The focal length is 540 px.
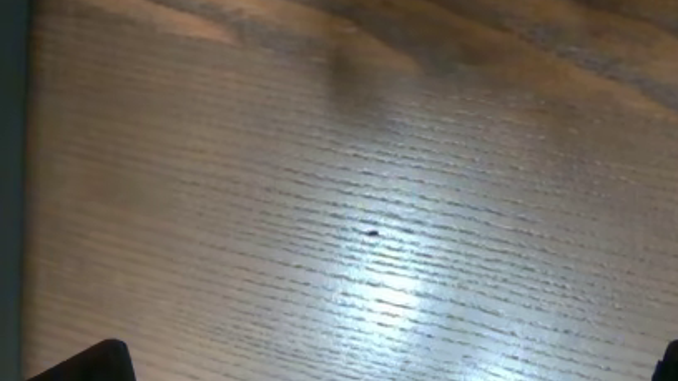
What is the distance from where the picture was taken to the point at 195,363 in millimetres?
211

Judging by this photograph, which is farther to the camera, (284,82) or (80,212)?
(80,212)

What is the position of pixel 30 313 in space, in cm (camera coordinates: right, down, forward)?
(-12.1, 4.8, 22.4)

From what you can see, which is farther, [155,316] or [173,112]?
[155,316]

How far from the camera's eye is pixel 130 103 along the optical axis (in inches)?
7.50

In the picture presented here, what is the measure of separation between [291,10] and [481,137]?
0.071 m

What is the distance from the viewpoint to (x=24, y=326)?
0.742 feet

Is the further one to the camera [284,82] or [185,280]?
[185,280]

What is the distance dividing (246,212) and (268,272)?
2.3cm

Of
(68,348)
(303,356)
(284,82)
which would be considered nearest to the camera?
(284,82)

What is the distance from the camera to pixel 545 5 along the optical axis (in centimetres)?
15.1

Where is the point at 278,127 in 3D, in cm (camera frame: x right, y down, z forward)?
(-1.9, -2.1, 18.0)

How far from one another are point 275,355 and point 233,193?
0.062m

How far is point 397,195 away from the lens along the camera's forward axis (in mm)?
176

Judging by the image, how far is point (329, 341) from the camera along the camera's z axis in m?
0.195

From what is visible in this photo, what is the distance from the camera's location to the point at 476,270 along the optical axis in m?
0.175

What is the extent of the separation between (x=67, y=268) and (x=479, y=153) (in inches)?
6.28

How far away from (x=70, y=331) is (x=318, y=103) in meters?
0.137

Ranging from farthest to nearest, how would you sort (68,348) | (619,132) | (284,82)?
(68,348) → (284,82) → (619,132)

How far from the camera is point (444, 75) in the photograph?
0.163 metres

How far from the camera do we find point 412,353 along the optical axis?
18.8cm

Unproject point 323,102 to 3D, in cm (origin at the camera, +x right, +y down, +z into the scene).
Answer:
(-0.5, -2.8, 17.4)

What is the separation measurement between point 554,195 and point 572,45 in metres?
0.046
